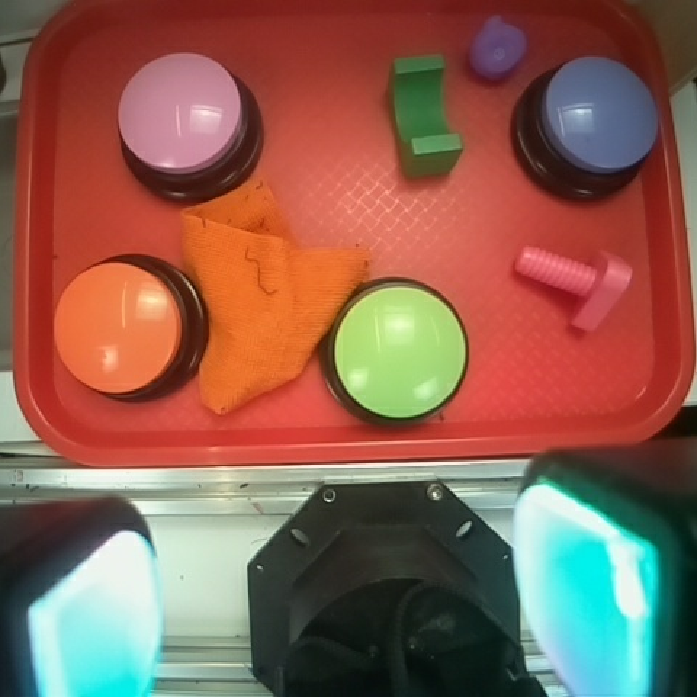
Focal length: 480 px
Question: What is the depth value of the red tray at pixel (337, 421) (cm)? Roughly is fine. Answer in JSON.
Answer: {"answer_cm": 29}

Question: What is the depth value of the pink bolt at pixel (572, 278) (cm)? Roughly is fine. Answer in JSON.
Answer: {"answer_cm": 28}

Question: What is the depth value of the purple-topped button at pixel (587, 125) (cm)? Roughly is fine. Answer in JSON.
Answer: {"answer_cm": 27}

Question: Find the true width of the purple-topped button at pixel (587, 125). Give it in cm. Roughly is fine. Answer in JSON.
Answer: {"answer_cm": 7}

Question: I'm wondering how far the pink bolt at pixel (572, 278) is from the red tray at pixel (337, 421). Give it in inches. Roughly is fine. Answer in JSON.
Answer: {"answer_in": 6}

